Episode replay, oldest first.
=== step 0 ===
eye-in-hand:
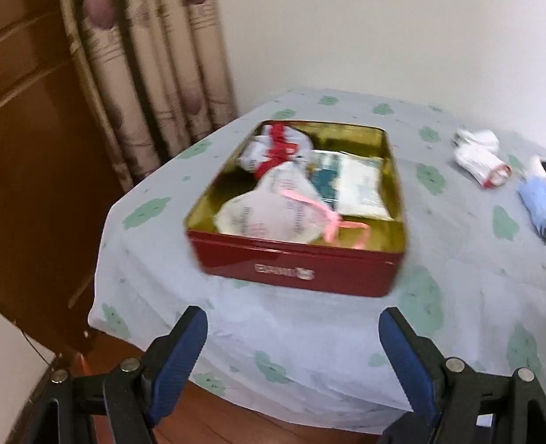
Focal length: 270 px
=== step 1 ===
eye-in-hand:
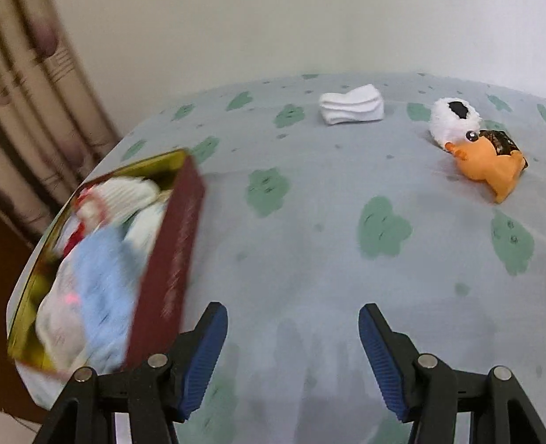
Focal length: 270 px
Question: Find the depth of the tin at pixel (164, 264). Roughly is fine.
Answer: 19 cm, roughly.

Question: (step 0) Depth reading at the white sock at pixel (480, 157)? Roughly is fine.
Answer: 31 cm.

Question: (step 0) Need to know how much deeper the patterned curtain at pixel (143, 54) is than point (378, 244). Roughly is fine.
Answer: Approximately 30 cm.

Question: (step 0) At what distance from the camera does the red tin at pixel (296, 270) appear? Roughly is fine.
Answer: Its depth is about 21 cm.

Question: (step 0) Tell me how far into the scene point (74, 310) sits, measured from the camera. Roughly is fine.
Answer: 70 cm.

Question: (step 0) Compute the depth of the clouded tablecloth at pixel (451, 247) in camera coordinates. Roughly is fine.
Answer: Its depth is about 24 cm.

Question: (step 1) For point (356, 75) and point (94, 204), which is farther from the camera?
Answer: Looks like point (356, 75).

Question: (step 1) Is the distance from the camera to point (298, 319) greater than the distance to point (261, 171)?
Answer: Nope.

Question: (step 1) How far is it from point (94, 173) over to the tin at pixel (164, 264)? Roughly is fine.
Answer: About 37 cm, straight-line.

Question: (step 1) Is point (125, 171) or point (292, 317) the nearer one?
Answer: That's point (292, 317).

